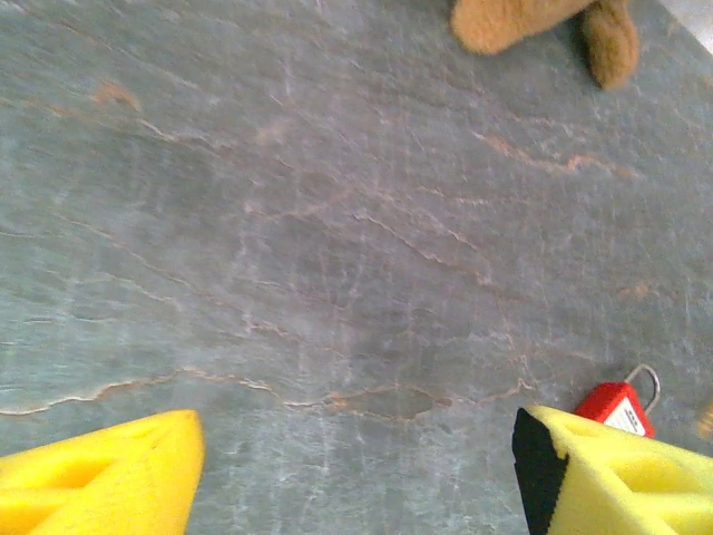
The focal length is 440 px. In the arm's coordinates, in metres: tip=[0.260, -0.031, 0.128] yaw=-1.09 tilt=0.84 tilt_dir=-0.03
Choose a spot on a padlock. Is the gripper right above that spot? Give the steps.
Padlock: pixel (613, 406)
Where the gripper would land: (234, 406)
Offset right in the image: about 0.230 m
Offset up in the image: about -0.006 m
Image right, in the arm's axes = (cos(yaw), sin(yaw)) = (cos(-1.09), sin(-1.09)) = (0.462, -0.887)
Image up, in the arm's axes = (-sin(yaw), cos(yaw)) = (0.887, 0.462)
Move = offset right * image right + offset up * image up = 0.230 * (0.462, -0.887) + (-0.006) * (0.887, 0.462) = (0.101, -0.207) m
New position = tip + move = (0.260, -0.031) + (0.101, -0.207) = (0.361, -0.238) m
Distance to move = sqrt(0.101^2 + (-0.207)^2) = 0.230 m
Lined up (within 0.02 m)? 0.230 >= 0.02, so no
